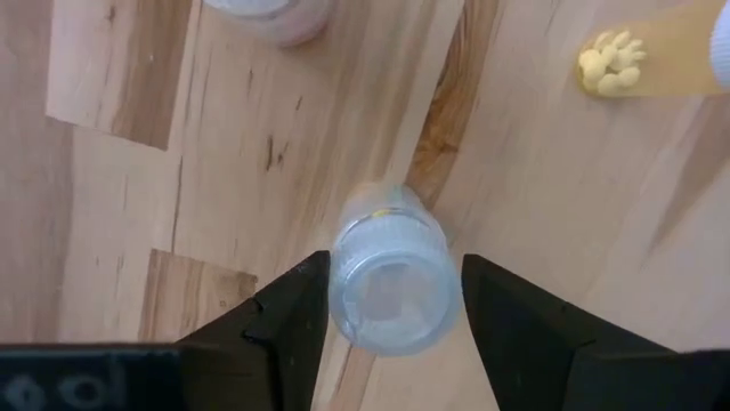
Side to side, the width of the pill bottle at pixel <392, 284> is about 32 mm.
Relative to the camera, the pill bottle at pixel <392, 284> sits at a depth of 89 mm.
